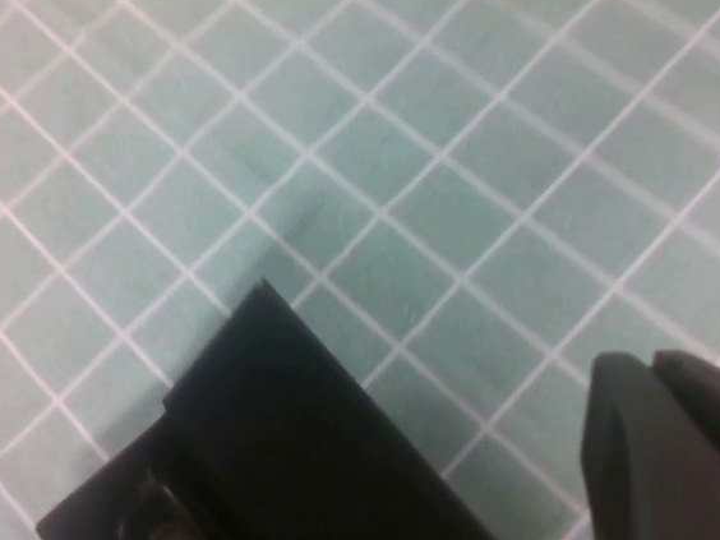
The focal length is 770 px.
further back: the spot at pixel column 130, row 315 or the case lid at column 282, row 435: The spot at pixel column 130, row 315
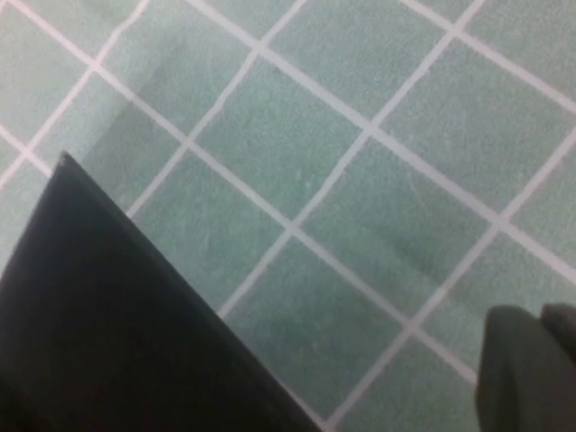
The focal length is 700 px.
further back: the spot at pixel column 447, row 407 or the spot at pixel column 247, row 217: The spot at pixel column 247, row 217
